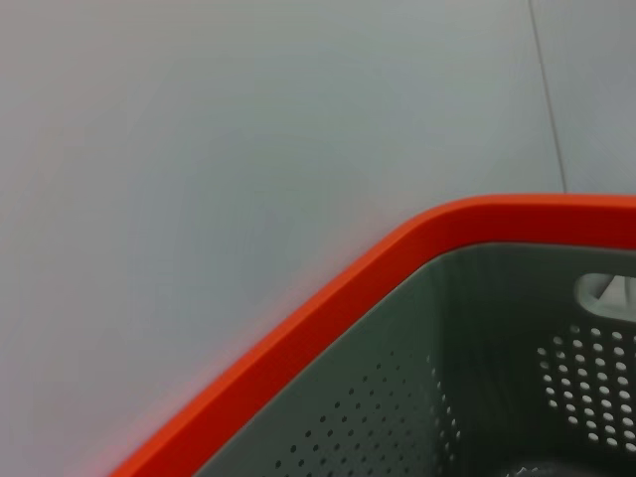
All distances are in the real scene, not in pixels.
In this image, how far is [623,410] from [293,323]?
18.7 cm

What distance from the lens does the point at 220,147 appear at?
252 mm

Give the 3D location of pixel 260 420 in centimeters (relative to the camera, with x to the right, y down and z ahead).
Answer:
(-2.3, 7.9, 26.9)

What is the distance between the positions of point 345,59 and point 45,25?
0.456 ft

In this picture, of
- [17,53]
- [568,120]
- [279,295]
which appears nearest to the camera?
[17,53]

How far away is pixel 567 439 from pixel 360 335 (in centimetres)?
15.8

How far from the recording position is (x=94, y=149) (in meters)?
0.218

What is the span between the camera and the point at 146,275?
0.238 metres

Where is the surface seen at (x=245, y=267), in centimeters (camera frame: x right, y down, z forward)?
(-2.9, 1.1, 26.9)

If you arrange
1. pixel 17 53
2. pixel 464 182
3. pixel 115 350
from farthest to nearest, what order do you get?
pixel 464 182
pixel 115 350
pixel 17 53

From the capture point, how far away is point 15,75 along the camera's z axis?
7.79 inches

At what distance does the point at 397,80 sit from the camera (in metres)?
0.320

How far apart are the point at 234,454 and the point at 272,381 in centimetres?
3.5

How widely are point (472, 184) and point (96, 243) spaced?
0.237m

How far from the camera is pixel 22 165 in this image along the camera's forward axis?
0.203 meters

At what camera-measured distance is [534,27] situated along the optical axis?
0.400 m

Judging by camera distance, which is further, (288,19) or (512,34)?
(512,34)

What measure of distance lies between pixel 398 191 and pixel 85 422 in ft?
0.632

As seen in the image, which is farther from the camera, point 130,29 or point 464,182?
point 464,182

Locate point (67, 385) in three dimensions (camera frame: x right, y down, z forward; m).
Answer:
(-0.089, 0.052, 0.223)

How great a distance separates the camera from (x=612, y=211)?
0.861 feet

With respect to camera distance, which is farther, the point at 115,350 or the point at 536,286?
the point at 536,286

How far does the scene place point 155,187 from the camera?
0.772 ft
